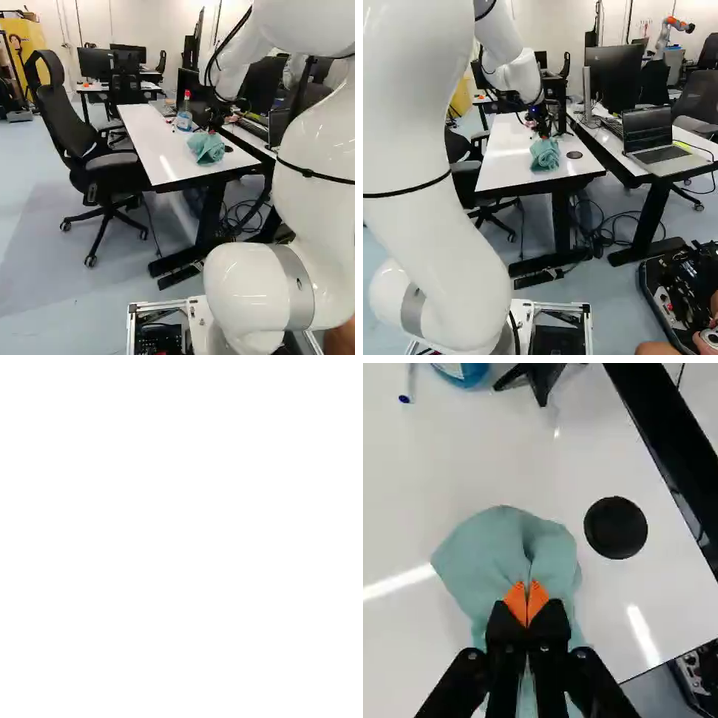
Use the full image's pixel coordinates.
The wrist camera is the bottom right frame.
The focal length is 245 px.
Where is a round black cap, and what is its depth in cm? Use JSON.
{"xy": [617, 526], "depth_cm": 33.7}
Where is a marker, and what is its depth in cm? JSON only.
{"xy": [406, 367], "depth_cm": 36.4}
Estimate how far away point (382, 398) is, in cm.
36.9
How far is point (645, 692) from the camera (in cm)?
103.6
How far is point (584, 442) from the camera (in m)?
0.362
